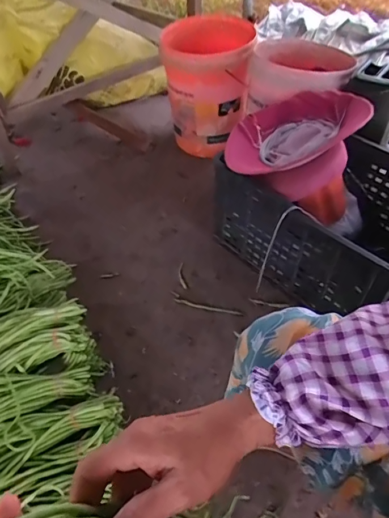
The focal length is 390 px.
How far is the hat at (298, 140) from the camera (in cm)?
94.3
